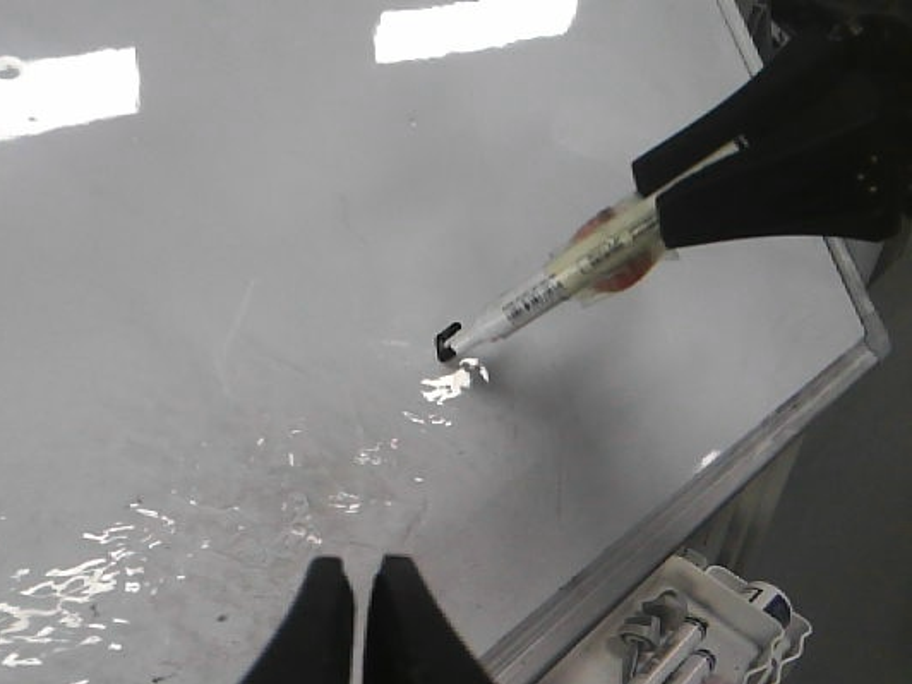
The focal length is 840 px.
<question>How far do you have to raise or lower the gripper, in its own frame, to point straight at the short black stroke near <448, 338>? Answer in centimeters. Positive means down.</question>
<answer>3.5</answer>
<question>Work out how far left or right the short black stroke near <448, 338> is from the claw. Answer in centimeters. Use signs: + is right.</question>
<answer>3.8</answer>
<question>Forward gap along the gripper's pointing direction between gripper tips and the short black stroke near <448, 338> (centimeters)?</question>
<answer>23.3</answer>
